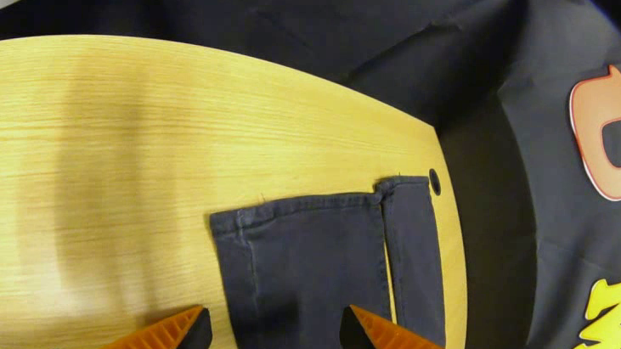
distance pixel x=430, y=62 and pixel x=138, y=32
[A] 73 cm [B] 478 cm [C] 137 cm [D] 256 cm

[A] 73 cm

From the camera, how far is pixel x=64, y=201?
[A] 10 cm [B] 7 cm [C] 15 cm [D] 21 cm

[A] 10 cm

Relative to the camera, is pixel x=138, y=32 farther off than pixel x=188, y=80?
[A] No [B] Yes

[B] Yes

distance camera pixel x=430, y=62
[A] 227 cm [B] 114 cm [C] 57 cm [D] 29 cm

[C] 57 cm

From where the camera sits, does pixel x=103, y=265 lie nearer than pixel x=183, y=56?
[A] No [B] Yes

[B] Yes

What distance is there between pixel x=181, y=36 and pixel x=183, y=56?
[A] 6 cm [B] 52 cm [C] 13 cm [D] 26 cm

[B] 52 cm

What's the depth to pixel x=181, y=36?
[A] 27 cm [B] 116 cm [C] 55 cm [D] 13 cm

[C] 55 cm

